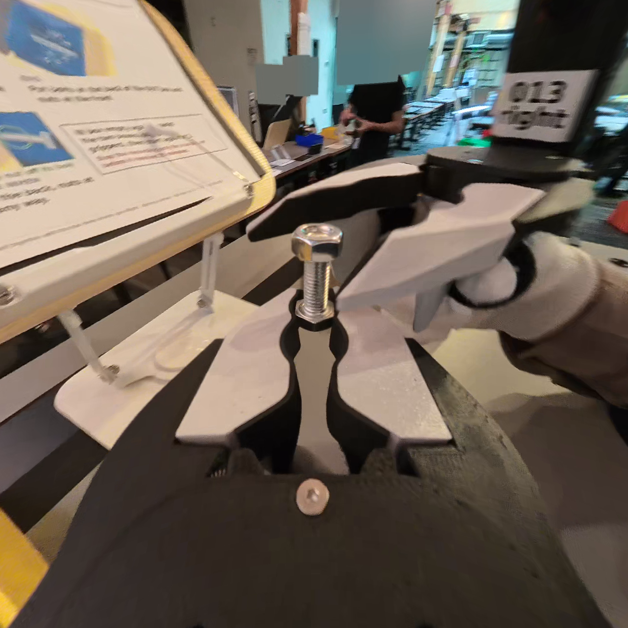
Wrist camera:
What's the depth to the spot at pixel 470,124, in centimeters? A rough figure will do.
About 368cm.
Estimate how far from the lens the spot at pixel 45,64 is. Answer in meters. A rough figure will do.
About 0.19m.
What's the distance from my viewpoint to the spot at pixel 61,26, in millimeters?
About 202mm.
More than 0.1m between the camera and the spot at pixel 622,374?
Yes.
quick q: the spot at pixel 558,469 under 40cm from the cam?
Yes.
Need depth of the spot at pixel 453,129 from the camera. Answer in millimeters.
About 3154mm.
